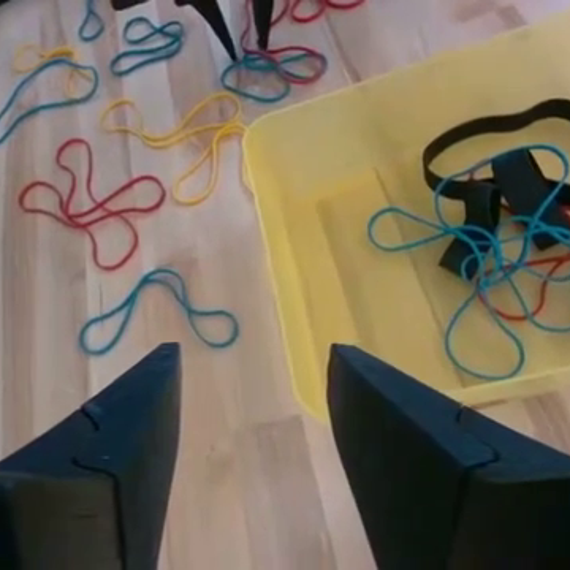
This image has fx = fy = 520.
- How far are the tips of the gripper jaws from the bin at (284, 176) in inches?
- ~10.0 inches.
